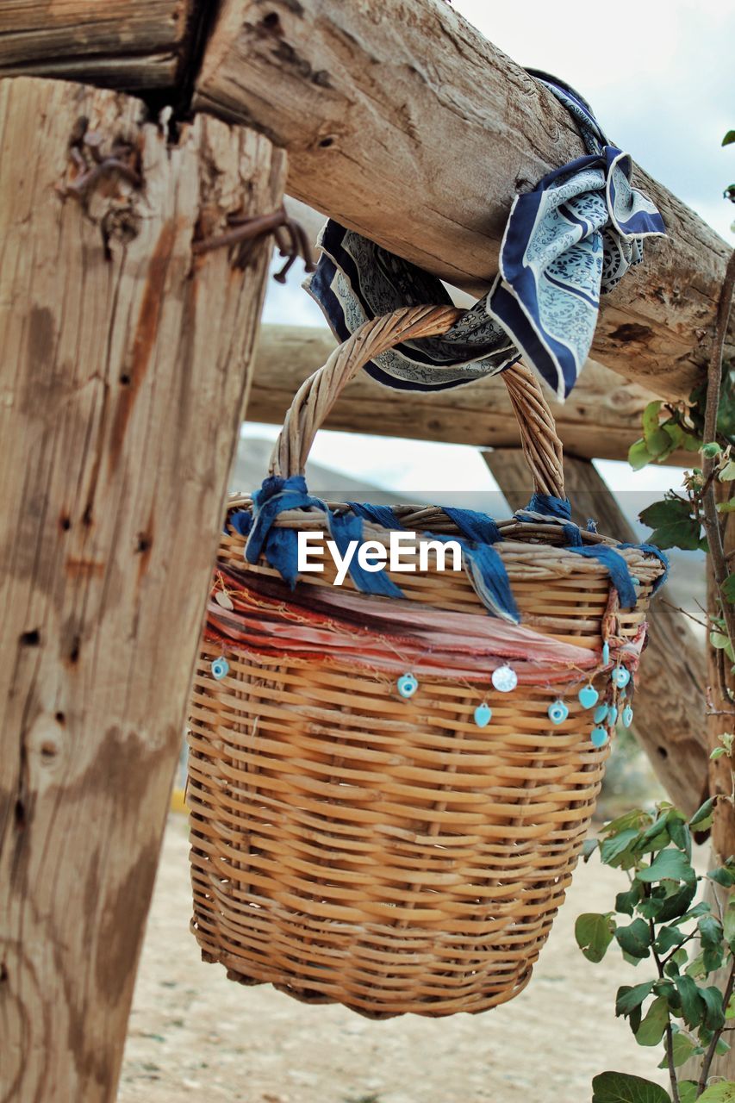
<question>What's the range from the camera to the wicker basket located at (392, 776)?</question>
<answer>106.0 cm.</answer>
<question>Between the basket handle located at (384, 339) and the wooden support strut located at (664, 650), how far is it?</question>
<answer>89.1 cm.</answer>
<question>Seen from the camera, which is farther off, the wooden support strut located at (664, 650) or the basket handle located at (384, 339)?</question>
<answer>The wooden support strut.</answer>
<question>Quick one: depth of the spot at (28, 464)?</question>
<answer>90.5 cm.</answer>
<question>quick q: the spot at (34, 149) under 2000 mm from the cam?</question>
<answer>Yes.</answer>
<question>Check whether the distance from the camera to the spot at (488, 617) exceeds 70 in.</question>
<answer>No.</answer>
